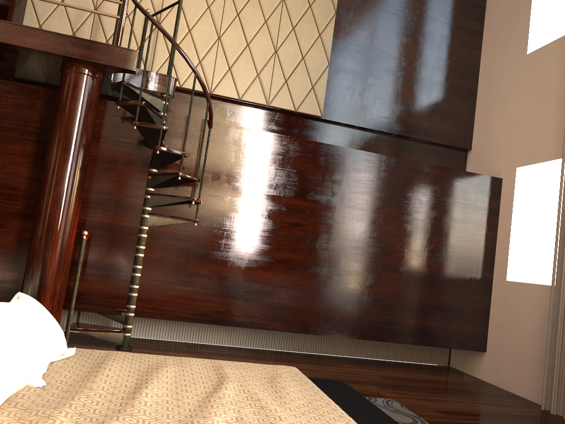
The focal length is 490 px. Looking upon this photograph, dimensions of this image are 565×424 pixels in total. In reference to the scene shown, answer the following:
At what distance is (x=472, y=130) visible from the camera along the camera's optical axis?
5720mm

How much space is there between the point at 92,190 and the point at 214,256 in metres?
1.17

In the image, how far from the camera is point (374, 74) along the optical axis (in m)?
5.45

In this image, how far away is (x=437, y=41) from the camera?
568cm

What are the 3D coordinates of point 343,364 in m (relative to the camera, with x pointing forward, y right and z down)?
(4.76, 0.59, 1.48)

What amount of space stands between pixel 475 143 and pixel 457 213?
3.82 feet

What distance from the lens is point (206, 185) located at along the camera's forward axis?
14.2 ft

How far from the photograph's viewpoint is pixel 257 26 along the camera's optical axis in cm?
512

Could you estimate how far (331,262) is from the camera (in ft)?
15.0

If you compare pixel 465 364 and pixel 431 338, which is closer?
pixel 431 338

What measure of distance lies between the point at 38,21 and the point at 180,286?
284 centimetres

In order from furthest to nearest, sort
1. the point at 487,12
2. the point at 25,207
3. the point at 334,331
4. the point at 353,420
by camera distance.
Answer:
the point at 487,12
the point at 334,331
the point at 25,207
the point at 353,420

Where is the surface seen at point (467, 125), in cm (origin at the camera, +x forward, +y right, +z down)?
(571, 216, -101)

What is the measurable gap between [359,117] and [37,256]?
11.4ft

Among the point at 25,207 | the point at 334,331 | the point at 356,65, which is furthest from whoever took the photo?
the point at 356,65

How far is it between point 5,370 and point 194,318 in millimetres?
2929

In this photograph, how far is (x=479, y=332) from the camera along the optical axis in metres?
4.92

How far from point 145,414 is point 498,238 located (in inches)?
172

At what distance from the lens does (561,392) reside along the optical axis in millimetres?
3895

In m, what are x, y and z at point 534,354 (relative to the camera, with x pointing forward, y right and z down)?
(4.31, 2.22, 1.26)

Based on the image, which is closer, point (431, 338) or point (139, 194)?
point (139, 194)

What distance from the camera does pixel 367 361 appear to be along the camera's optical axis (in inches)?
198

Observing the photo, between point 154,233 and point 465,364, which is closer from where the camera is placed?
point 154,233
